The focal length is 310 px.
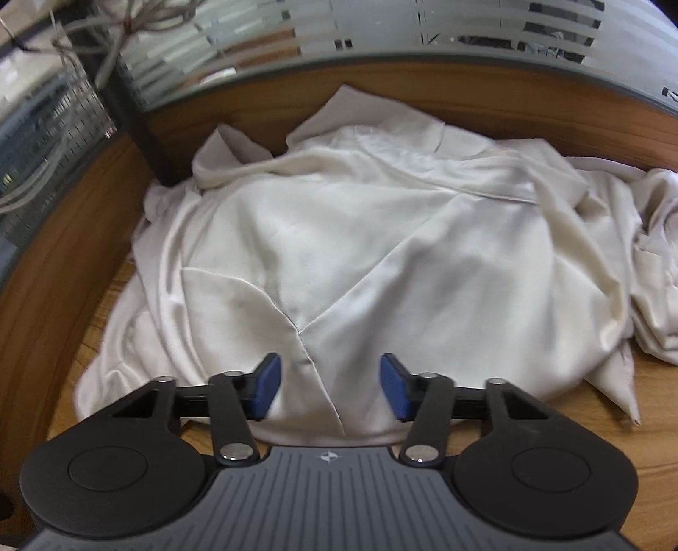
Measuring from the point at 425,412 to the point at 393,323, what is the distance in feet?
0.322

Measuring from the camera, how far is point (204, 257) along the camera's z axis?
8.19 inches

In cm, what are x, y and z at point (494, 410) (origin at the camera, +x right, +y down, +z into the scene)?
(4.2, 3.3, 6.8)

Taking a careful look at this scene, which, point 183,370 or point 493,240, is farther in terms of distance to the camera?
point 183,370

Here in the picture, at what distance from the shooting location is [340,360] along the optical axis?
164mm

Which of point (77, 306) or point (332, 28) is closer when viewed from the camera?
point (332, 28)

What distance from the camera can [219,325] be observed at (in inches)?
7.48

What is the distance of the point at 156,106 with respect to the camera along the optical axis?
310mm

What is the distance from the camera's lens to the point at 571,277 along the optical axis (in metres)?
0.153

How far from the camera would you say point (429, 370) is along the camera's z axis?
16.4 centimetres

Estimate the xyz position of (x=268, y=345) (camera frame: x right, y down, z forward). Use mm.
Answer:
(-36, 35, 177)

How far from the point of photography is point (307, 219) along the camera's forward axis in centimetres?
19.0

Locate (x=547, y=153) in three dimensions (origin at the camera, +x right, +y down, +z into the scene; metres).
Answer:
(0.180, -0.108, 0.198)

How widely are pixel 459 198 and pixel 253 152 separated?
24.7cm

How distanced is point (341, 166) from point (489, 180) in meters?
0.118

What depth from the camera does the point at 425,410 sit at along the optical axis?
72mm

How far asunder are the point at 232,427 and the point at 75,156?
39.4 cm

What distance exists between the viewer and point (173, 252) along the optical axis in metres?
0.233

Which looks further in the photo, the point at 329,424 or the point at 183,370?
the point at 183,370

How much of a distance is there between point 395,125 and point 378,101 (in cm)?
2.9

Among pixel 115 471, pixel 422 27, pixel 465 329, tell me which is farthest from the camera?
pixel 422 27

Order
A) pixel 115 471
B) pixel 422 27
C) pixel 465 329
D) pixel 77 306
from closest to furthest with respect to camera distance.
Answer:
pixel 115 471 → pixel 465 329 → pixel 422 27 → pixel 77 306

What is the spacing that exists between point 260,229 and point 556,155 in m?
0.244
